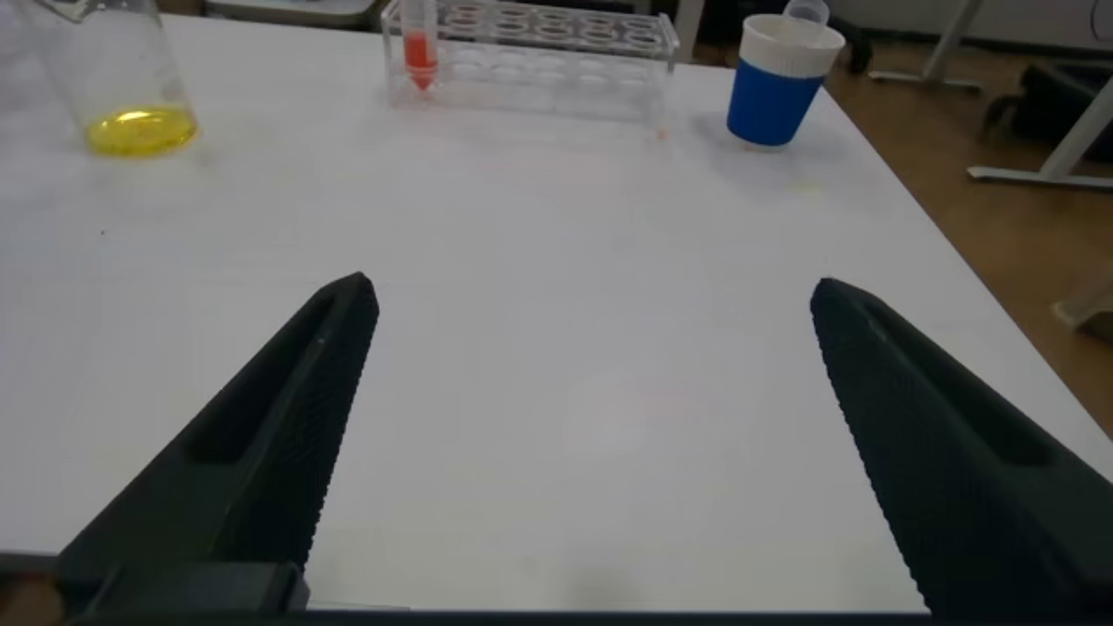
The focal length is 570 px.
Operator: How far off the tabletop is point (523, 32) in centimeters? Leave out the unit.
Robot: 6.7
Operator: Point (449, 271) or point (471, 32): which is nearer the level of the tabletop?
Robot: point (449, 271)
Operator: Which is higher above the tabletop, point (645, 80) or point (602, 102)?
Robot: point (645, 80)
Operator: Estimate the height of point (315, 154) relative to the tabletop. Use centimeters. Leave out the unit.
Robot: 0.0
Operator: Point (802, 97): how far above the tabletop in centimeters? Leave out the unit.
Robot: 5.3
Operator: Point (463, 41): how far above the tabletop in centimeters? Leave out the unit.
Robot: 5.6
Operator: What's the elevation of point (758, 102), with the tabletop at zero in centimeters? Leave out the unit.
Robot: 4.4
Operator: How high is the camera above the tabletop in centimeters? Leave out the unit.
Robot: 22.8
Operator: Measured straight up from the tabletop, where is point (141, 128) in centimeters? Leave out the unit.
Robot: 2.1
